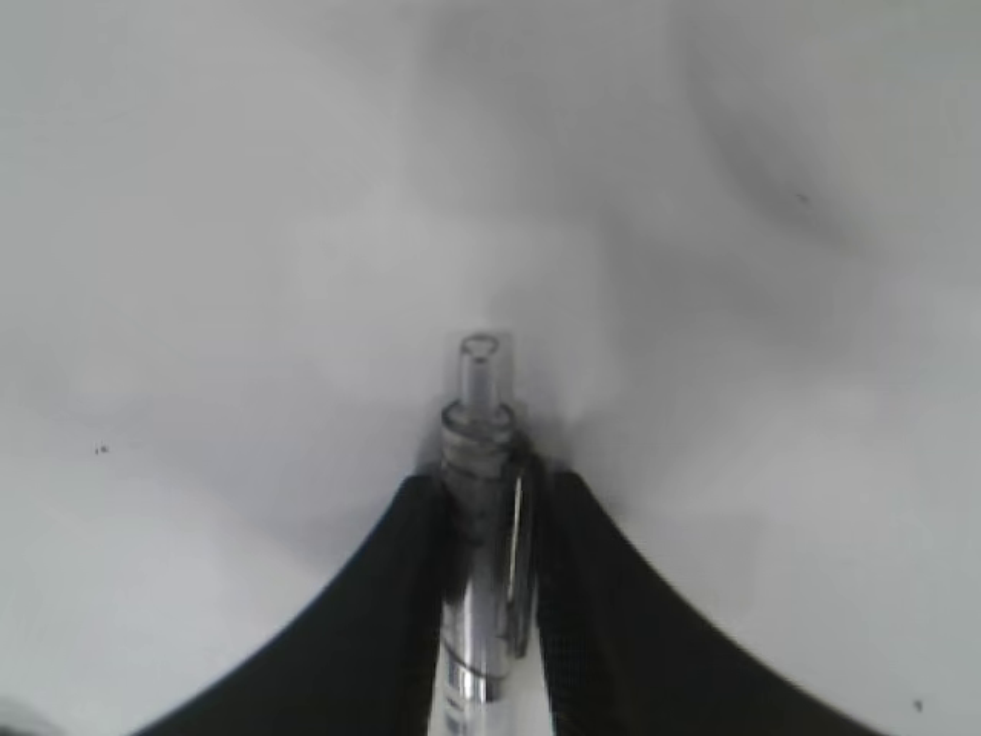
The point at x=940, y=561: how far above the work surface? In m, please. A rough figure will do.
0.00 m

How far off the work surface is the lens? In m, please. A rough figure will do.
0.10 m

